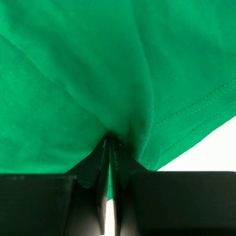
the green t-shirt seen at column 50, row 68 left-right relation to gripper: left
